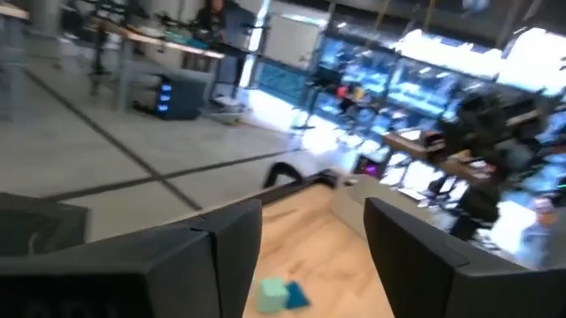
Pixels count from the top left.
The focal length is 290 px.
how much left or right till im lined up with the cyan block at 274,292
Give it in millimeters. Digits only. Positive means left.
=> +25
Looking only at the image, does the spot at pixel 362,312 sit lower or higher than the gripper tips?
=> lower
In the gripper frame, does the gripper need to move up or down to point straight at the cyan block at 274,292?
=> down
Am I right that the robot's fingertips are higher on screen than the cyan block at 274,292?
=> yes
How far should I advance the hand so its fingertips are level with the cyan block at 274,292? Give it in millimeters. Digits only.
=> 180
